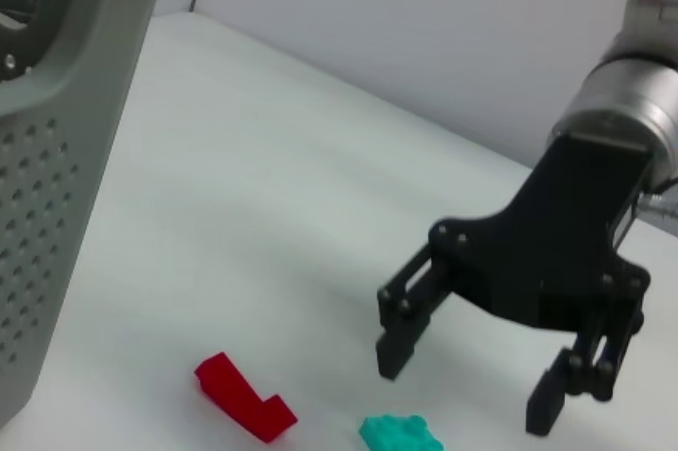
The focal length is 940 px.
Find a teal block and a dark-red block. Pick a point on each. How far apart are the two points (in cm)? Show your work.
Teal block: pixel (407, 445), depth ≈ 43.0 cm
Dark-red block: pixel (244, 397), depth ≈ 42.1 cm
Offset in the image plane ≈ 7.7 cm
Depth offset = 43.0 - 42.1 = 0.9 cm
Straight-line distance = √(offset in the image plane² + depth offset²) = √(7.7² + 0.9²) = 7.8 cm
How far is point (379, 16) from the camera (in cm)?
89.8
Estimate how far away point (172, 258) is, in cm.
52.9
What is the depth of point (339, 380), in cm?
47.8
